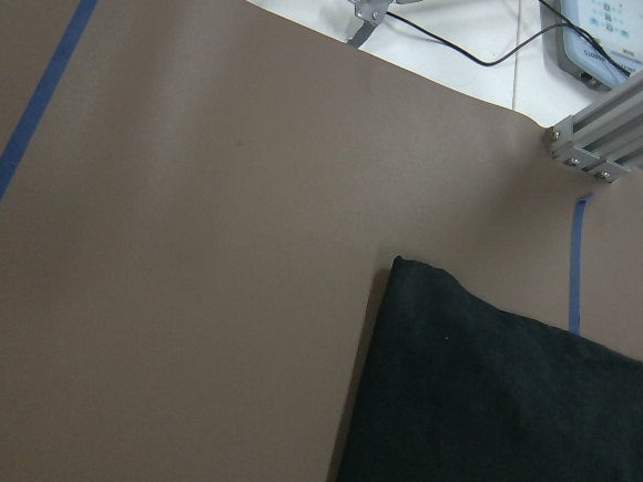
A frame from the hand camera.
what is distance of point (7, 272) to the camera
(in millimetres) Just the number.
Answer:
274
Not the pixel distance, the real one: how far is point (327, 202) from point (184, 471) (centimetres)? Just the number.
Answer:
18.6
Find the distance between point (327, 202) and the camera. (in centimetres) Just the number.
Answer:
35.3
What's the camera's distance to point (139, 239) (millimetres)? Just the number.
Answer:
302
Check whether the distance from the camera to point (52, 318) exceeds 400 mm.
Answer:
No
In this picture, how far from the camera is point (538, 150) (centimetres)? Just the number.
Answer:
43.4
